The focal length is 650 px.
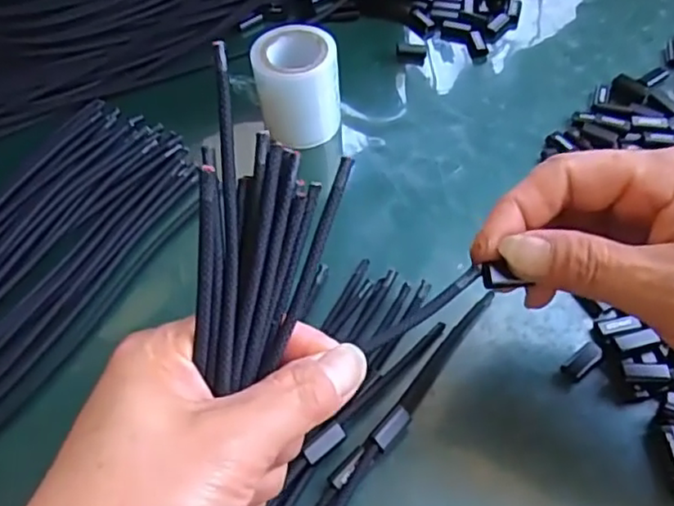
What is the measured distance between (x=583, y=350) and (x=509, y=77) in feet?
0.625

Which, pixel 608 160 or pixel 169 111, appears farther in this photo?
pixel 169 111

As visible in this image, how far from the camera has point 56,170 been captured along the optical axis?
14.27 inches

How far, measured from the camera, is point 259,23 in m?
0.451

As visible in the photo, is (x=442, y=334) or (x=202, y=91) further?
(x=202, y=91)

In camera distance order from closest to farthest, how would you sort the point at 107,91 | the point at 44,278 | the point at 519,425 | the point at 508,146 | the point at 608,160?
the point at 608,160, the point at 519,425, the point at 44,278, the point at 508,146, the point at 107,91

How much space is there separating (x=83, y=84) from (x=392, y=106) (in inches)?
7.61

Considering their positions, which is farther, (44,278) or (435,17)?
(435,17)

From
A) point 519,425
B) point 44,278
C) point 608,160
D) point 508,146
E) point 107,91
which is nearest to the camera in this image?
point 608,160

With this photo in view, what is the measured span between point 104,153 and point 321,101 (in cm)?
12.7

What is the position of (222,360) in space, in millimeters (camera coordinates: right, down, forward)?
(-36, 33, 202)

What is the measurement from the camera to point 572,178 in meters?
0.218

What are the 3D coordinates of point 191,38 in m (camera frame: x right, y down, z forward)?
(-0.094, -0.139, 0.422)

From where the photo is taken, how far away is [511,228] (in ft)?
0.731

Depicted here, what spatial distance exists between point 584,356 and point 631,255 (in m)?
0.097

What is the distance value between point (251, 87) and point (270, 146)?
158 mm

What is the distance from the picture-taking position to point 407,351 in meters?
0.295

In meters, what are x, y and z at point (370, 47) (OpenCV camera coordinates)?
(0.022, -0.136, 0.431)

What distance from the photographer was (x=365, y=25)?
443 millimetres

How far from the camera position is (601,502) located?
25.4 centimetres

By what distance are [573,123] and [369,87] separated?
125 millimetres

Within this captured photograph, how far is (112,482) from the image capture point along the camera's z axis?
0.167 meters

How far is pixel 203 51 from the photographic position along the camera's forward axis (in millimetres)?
425
